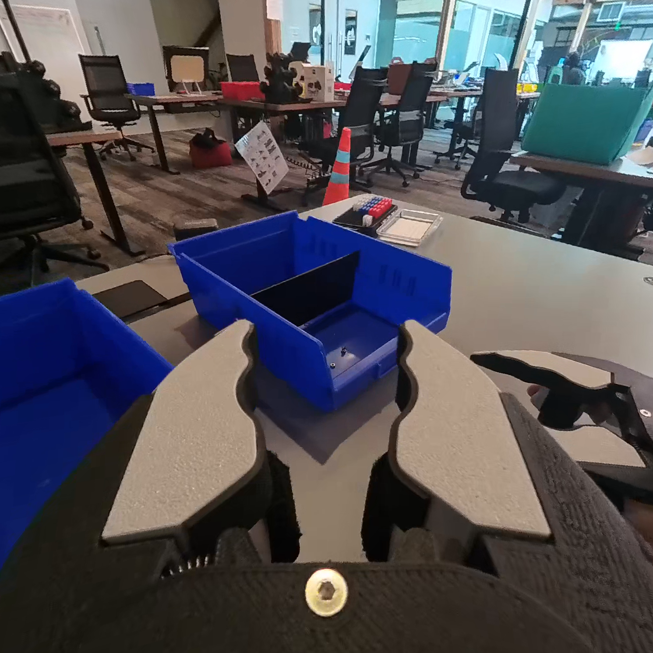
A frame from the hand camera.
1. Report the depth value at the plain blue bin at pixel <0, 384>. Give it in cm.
35.4cm
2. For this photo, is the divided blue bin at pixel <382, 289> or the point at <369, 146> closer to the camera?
the divided blue bin at pixel <382, 289>
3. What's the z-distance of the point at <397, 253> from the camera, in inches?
18.0in
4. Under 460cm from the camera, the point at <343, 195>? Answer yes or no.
yes
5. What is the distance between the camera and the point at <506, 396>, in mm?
88mm
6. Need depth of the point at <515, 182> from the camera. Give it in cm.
217.4cm
